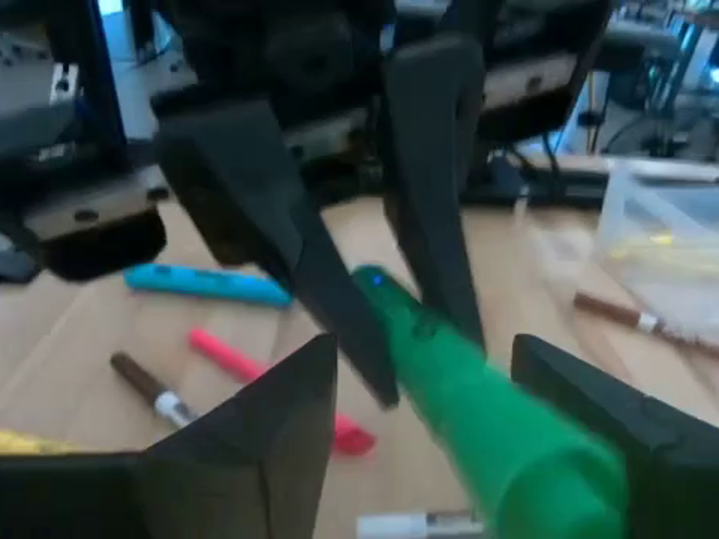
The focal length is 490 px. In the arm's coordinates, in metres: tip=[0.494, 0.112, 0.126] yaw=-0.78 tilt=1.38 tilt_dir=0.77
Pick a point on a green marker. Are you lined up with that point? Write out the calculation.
Green marker: at (490, 404)
Spot straight below the gripper: (428, 354)
Error right in the picture ≈ 0.006 m
Error up in the picture ≈ -0.028 m
Picture right, in the arm's axes = (cos(yaw), sin(yaw)) = (cos(-0.78), sin(-0.78)) = (0.711, -0.703)
Picture up, in the arm's axes = (-sin(yaw), cos(yaw)) = (0.703, 0.711)
Move = error right · picture right + error up · picture up = 0.006 · (0.711, -0.703) + (-0.028) · (0.703, 0.711) = (-0.015, -0.024) m
Goal = tip + move = (0.494, 0.112) + (-0.015, -0.024) = (0.479, 0.088) m
Length of the move = √((-0.015)² + (-0.024)²) = 0.028 m
Lined up (within 0.02 m)? 0.028 ≥ 0.02, so no
